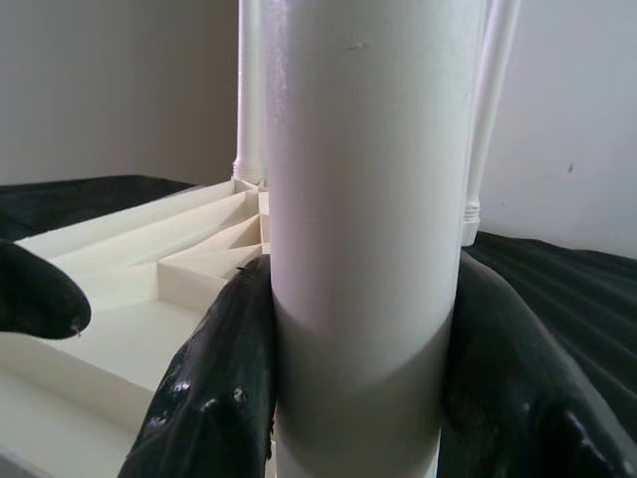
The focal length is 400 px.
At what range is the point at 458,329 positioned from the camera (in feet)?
0.22

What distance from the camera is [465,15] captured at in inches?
2.27

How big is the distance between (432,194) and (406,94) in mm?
15

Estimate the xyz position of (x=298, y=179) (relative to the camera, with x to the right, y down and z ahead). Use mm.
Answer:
(-3, -9, 63)

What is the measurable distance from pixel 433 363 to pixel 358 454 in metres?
0.02

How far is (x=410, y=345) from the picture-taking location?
0.07 metres

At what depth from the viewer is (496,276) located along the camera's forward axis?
0.242 ft

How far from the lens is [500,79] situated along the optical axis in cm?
45.9

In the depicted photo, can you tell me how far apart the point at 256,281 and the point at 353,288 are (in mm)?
21

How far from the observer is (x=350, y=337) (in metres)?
0.06

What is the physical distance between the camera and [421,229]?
62 mm

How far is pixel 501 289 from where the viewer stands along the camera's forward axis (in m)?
0.07

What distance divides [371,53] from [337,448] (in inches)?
2.59

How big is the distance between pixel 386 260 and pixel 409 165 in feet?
0.05

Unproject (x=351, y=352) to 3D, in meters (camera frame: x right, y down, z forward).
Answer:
(0.005, 0.019, 0.065)

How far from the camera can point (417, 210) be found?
0.199ft

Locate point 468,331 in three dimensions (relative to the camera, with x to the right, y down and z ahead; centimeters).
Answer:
(2.4, 1.6, 6.5)

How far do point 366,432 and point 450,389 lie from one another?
1.6 centimetres
